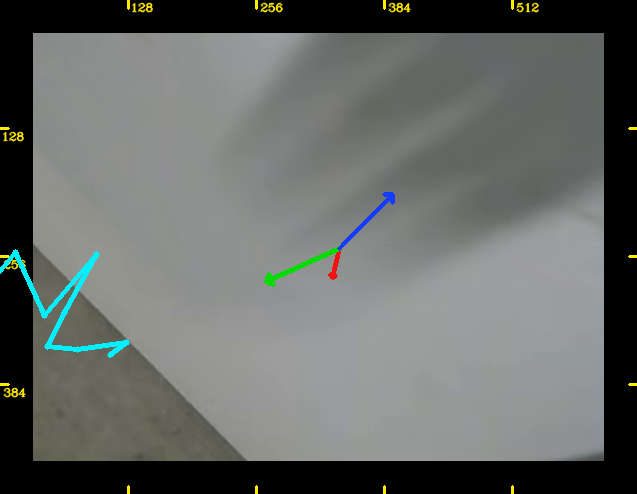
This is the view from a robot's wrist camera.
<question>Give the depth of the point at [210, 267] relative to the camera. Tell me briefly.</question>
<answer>0.445 metres.</answer>
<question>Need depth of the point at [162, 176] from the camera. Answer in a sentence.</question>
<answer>The camera is 0.404 metres from the point at [162, 176].</answer>
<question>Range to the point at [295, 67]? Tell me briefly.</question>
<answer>Roughly 0.285 metres.</answer>
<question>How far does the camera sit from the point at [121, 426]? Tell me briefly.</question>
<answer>About 0.647 metres from the camera.</answer>
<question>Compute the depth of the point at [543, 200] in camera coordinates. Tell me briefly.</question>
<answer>Maybe 0.252 metres.</answer>
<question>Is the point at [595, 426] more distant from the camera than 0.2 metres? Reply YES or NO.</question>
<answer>YES</answer>
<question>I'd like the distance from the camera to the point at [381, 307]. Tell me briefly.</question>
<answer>Roughly 0.354 metres.</answer>
